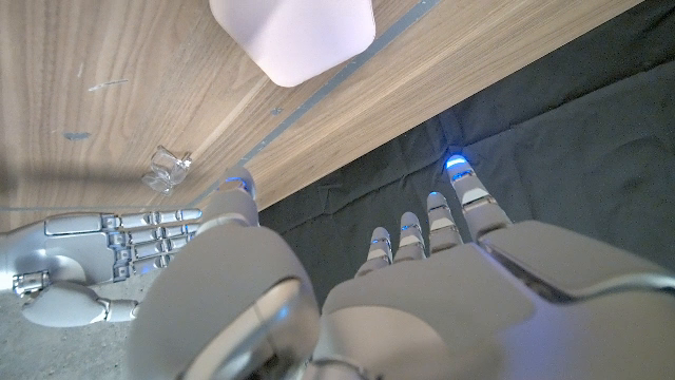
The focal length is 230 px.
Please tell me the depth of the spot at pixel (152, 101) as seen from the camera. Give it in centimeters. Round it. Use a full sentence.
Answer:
Along the camera's viewing axis, the spot at pixel (152, 101) is 25 centimeters out.
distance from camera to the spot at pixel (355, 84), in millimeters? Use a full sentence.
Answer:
The camera sees the spot at pixel (355, 84) at a depth of 320 millimeters.
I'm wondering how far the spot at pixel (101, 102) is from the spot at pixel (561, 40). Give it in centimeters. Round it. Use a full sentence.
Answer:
The actual distance between the spot at pixel (561, 40) and the spot at pixel (101, 102) is close to 60 centimeters.
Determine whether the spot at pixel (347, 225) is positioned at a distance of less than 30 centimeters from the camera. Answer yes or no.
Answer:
no
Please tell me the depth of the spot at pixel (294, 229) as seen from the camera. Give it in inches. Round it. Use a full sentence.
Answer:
Relative to the camera, the spot at pixel (294, 229) sits at a depth of 33 inches.
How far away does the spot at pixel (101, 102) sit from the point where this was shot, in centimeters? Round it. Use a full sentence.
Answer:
Measured from the camera, the spot at pixel (101, 102) is 24 centimeters away.
